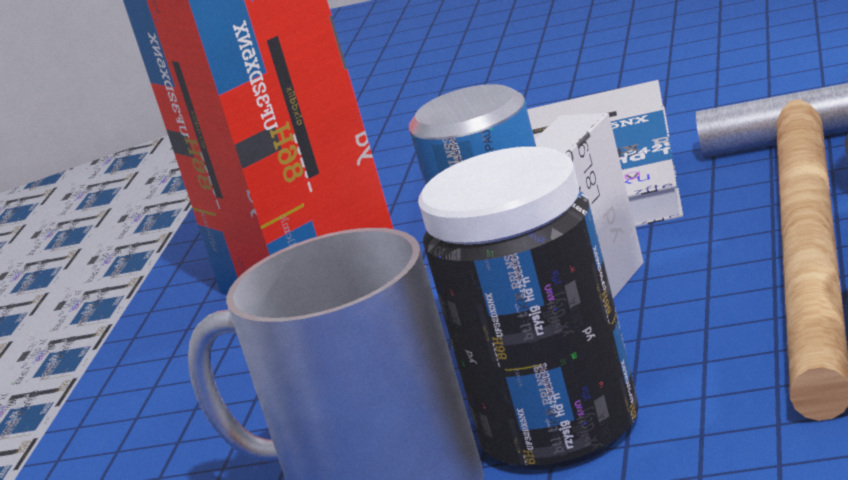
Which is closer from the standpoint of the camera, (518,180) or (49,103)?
(518,180)

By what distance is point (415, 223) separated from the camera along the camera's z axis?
1086 millimetres

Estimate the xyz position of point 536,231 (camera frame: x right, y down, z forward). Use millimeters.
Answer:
(45, -3, 753)

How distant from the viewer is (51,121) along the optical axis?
3899 mm

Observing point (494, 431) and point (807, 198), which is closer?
point (494, 431)

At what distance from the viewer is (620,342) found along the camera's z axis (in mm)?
795

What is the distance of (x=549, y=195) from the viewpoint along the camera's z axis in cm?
75.1

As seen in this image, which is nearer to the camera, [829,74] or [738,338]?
[738,338]

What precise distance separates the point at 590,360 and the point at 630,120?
1.131 feet

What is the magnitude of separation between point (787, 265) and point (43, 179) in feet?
10.518

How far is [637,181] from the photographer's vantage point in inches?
39.71

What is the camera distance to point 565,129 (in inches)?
36.15

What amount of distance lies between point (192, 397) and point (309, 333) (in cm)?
23.2

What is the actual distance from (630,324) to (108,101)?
313.3 cm

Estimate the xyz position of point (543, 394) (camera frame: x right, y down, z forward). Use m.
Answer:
(0.049, 0.064, 0.774)

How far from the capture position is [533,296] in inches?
29.82

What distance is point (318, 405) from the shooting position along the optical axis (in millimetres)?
748

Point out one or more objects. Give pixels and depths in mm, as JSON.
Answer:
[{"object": "mug", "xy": [342, 363], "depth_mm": 739}, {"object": "jar", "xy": [528, 307], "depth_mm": 759}]
